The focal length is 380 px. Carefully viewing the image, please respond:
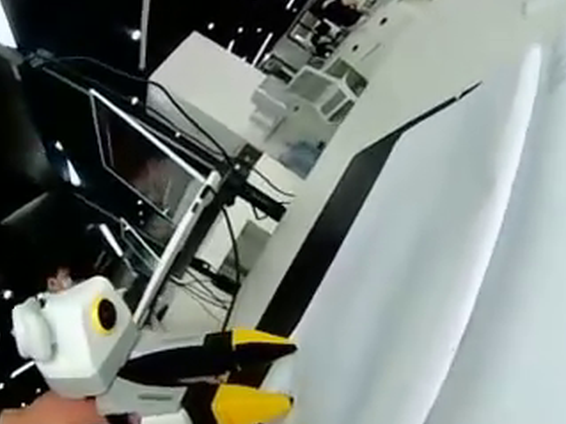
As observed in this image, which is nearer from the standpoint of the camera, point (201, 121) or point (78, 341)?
point (78, 341)

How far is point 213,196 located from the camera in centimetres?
57.2

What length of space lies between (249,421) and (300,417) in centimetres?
3.6

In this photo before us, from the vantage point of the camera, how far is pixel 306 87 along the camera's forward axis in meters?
3.32

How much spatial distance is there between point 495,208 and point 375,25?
2.74 metres

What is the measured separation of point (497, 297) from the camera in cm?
12.0

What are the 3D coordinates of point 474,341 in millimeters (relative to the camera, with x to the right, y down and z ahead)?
(70, 44, 117)

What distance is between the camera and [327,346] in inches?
8.66

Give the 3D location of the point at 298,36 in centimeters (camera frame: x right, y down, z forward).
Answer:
(19.8, -256.8, 499.7)

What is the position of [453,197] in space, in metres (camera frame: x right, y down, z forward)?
(0.095, -0.012, 0.197)

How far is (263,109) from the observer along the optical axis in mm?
4033

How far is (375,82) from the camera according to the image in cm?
71.0

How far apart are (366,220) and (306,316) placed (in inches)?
3.58

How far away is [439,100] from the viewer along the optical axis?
1.112 feet

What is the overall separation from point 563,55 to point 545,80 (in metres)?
0.02

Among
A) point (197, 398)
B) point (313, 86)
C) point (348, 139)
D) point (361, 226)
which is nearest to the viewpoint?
point (197, 398)

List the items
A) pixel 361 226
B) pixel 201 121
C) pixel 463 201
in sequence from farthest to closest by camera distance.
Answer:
pixel 201 121 → pixel 361 226 → pixel 463 201

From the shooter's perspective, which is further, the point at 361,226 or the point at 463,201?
the point at 361,226

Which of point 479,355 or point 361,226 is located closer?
point 479,355

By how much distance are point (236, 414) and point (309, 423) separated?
0.05m

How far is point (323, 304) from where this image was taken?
267mm

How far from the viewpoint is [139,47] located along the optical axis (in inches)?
155.31

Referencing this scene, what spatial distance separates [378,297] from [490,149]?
0.356ft
